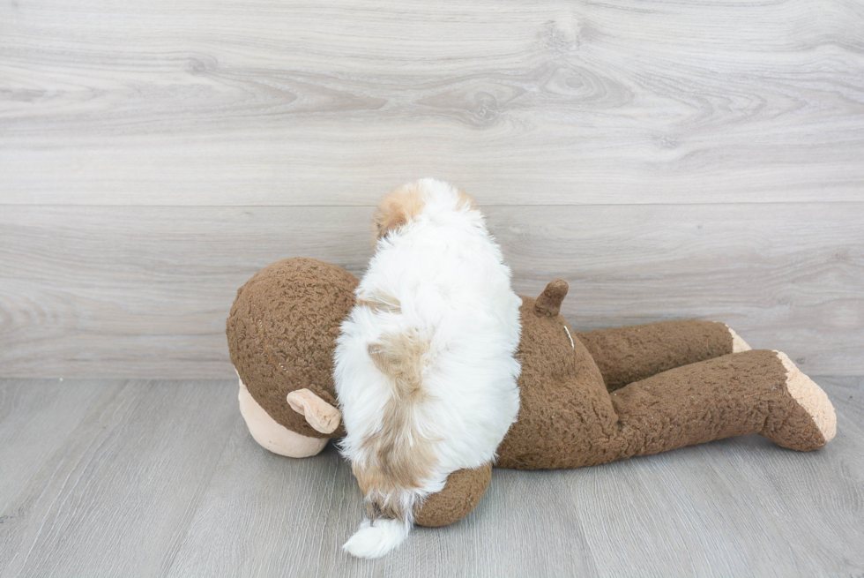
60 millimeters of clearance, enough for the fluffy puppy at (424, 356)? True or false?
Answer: False.
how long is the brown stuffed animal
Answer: About 534 millimeters.
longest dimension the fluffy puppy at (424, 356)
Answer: About 281 millimeters.
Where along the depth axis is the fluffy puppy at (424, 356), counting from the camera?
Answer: About 551 millimeters.
